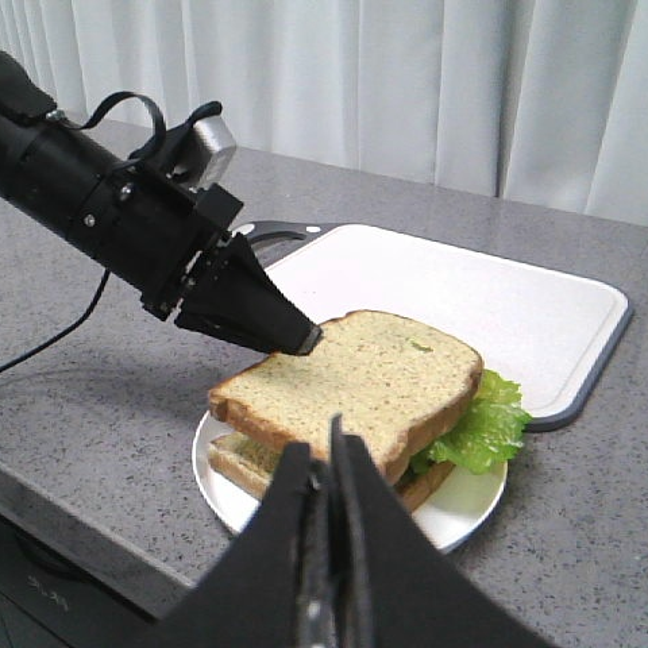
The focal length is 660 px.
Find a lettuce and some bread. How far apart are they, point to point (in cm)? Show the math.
Lettuce: pixel (483, 439), depth ≈ 36.4 cm
Bread: pixel (400, 378), depth ≈ 37.5 cm
Difference across the image ≈ 5.4 cm
Depth difference = 37.5 - 36.4 = 1.1 cm
Straight-line distance = √(difference across the image² + depth difference²) = √(5.4² + 1.1²) = 5.5 cm
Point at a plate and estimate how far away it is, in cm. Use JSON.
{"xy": [466, 498], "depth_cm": 37.0}
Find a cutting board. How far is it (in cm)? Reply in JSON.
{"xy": [547, 327], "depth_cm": 53.6}
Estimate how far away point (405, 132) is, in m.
0.857
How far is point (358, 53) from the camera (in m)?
0.845
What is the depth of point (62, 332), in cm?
50.5
